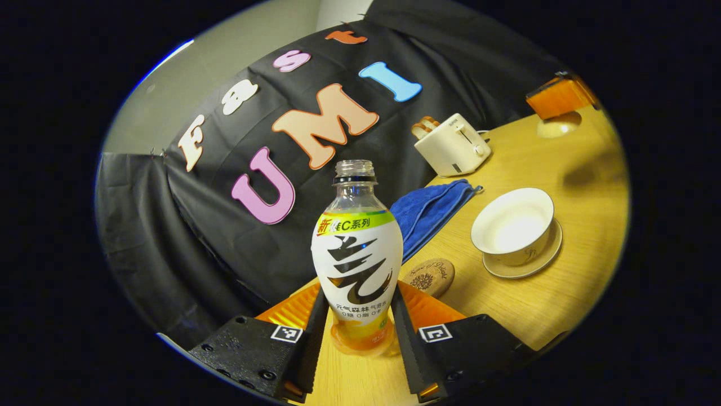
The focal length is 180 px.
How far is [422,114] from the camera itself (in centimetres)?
64.8

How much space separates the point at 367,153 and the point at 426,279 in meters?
0.593

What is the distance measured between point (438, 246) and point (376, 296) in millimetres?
200

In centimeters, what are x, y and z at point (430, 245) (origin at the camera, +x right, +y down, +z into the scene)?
(11.7, 7.6, 28.4)

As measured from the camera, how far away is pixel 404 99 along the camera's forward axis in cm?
63.4

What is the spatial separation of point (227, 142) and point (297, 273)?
0.779 metres

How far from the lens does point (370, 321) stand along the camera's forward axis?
0.335ft

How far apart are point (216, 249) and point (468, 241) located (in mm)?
1028

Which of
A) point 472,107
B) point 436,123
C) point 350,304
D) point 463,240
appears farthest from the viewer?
point 472,107

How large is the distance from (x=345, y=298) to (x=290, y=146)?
2.323ft

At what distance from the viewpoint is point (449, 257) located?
217 mm

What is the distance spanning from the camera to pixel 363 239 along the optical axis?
0.091 m

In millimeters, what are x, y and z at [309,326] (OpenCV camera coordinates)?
(-27, 71, 71)

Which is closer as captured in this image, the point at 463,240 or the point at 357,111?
the point at 463,240

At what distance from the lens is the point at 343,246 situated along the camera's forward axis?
0.299 ft

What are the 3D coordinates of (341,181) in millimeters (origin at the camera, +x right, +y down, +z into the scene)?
(-12, -16, 103)

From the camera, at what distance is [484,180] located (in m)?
0.326

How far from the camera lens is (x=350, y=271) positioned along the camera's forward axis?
3.60 inches

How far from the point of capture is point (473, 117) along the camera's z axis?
593mm

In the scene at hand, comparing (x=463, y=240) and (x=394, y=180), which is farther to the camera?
(x=394, y=180)

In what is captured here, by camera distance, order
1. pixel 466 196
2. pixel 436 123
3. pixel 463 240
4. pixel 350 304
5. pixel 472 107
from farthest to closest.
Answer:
1. pixel 472 107
2. pixel 436 123
3. pixel 466 196
4. pixel 463 240
5. pixel 350 304

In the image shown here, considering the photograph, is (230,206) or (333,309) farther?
(230,206)

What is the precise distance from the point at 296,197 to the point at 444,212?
0.569 m
